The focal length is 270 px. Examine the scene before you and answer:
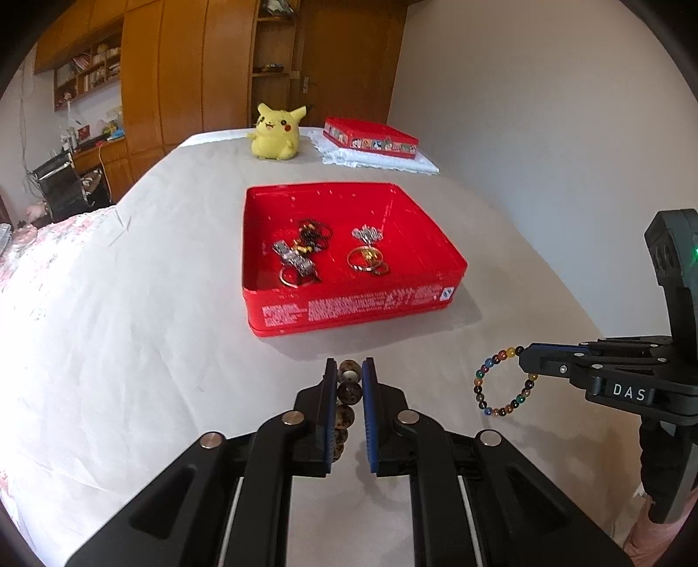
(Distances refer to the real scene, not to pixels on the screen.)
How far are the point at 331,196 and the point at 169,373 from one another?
13.75 inches

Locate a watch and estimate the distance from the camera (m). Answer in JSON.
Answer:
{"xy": [294, 257], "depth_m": 0.339}

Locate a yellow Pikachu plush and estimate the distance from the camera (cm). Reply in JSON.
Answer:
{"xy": [274, 130], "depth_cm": 55.4}

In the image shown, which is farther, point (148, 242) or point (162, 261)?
point (148, 242)

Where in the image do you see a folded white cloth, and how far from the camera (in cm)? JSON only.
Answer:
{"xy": [384, 158], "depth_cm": 67.2}

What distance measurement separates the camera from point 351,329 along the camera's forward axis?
0.29m

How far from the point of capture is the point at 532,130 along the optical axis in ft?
2.77

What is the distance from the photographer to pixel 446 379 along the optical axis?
10.29 inches

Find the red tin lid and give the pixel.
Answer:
[371,132]

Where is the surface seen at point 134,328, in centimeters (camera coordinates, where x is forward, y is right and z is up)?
(24.3, -25.7, -3.8)

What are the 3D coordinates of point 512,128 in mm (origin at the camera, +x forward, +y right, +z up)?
(961, 822, 849)

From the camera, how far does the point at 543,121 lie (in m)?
0.76

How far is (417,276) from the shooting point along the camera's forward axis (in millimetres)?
269

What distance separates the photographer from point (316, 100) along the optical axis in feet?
6.84

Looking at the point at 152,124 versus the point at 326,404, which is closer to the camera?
the point at 326,404

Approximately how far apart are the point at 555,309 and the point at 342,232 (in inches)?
15.75

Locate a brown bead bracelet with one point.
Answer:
(349, 392)

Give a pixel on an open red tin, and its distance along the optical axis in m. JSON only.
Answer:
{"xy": [349, 307], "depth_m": 0.273}

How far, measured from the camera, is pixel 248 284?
262mm

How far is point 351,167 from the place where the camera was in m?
0.65

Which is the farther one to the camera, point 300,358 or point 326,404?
point 300,358

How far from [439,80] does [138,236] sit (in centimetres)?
207.2

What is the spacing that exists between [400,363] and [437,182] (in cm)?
60.7
